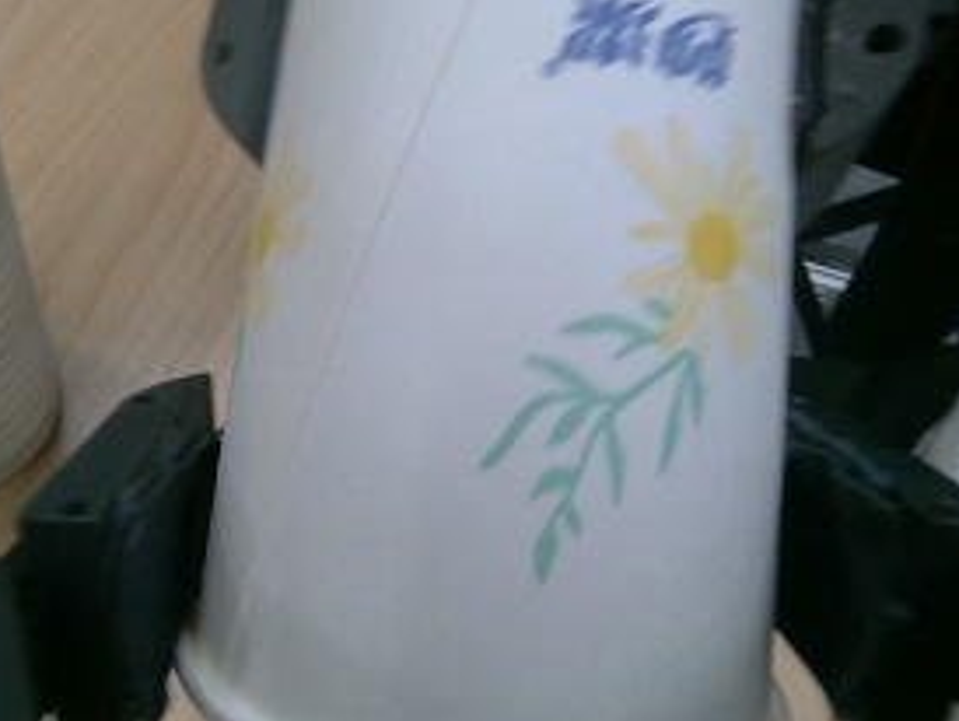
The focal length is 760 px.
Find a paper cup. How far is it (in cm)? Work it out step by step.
Position in the image: (477, 638)
Opposite edges: (232, 407), (782, 415)
Size in pixels = sqrt((782 - 232)^2 + (415 - 407)^2) = 550 px
True size ≈ 5.3 cm
Depth = focal length * true size / size in pixels = 760 * 5.3 / 550 = 7.3 cm
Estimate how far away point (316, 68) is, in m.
0.082
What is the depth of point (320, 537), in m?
0.078
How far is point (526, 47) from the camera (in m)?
0.062
